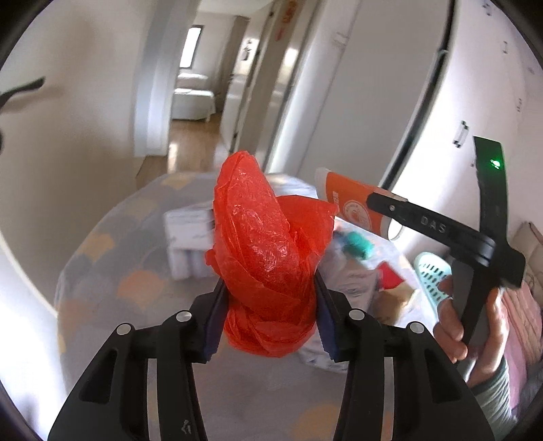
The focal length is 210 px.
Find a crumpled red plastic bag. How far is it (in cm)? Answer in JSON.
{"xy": [264, 248], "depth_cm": 9.7}
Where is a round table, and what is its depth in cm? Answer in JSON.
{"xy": [102, 271], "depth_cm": 19.7}
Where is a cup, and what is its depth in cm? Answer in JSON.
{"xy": [352, 206], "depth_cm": 23.4}
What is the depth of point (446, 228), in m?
0.122
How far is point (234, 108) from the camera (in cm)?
248.2
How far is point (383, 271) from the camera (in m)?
0.282
